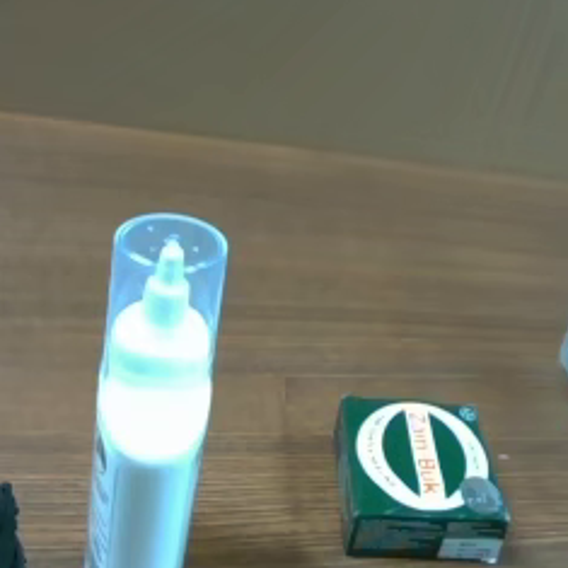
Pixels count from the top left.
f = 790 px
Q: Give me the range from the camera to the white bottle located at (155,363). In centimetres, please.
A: The depth is 20.4 cm.
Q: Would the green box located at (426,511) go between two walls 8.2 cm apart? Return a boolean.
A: true
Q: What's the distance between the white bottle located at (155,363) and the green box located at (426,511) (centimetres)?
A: approx 14.0 cm
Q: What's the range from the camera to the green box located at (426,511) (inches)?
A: About 11.8 in from the camera.
